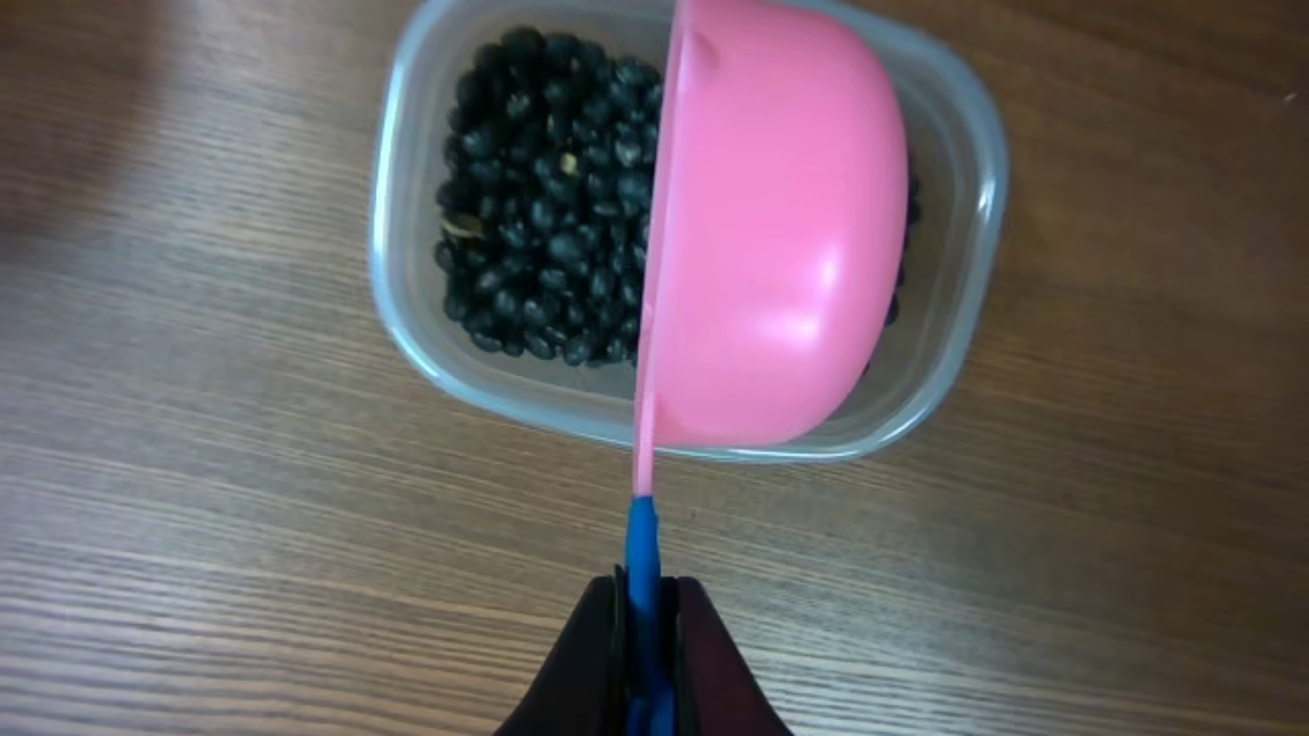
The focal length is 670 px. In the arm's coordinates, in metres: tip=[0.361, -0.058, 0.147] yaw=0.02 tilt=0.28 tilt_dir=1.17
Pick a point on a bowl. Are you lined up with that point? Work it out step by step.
Bowl: at (569, 399)
Going straight down, the gripper lands at: (611, 443)
Offset right in the picture ≈ -0.012 m
Offset up in the picture ≈ 0.011 m
Picture right, in the arm's axes = (cos(yaw), sin(yaw)) = (cos(0.02), sin(0.02)) = (1.000, 0.020)
Picture up, in the arm's axes = (-sin(yaw), cos(yaw)) = (-0.020, 1.000)
Move = offset right × picture right + offset up × picture up = -0.012 × (1.000, 0.020) + 0.011 × (-0.020, 1.000) = (-0.012, 0.011) m
Goal = tip + move = (0.361, -0.058) + (-0.012, 0.011) = (0.349, -0.047) m
Distance to move = √((-0.012)² + 0.011²) = 0.016 m
Lined up (within 0.02 m)? 0.016 < 0.02, so yes
